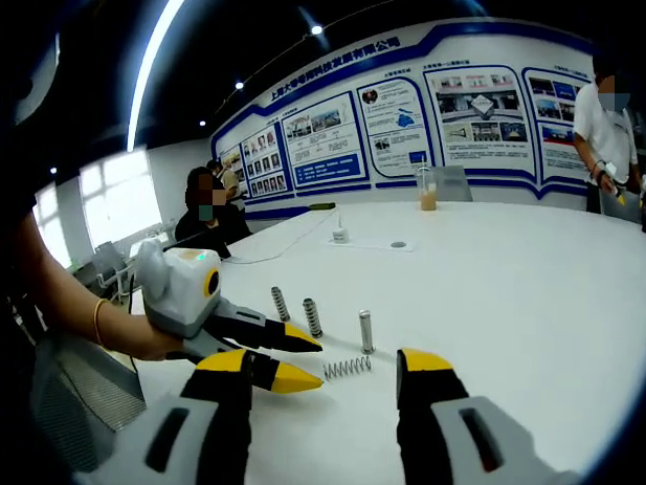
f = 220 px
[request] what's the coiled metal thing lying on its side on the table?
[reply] a spring
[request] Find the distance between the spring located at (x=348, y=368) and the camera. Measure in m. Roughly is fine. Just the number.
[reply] 0.2
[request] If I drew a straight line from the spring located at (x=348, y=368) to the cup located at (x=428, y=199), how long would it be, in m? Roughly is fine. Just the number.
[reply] 0.8
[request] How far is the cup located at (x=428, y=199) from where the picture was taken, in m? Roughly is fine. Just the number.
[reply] 0.8
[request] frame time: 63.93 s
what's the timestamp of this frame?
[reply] The frame time is 63.93 s.
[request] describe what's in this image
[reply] A wrist or gripper camera view of a white table with small metal springs and pins, yellow-tipped grippers around them, people nearby and blue-and-white display boards on the wall behind.
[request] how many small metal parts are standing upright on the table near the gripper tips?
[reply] There are three standing upright.
